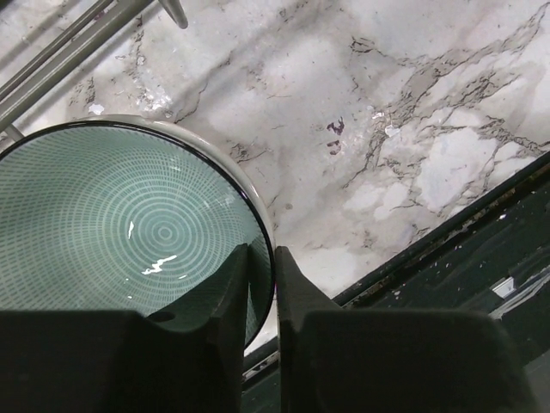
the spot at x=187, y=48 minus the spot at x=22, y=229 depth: 4.1 centimeters.
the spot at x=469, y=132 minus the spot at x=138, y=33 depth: 3.6 centimeters.
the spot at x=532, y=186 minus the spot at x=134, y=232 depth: 6.0 centimeters.
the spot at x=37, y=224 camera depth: 14.0 centimeters.
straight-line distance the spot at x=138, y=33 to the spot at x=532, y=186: 26.0 centimeters.
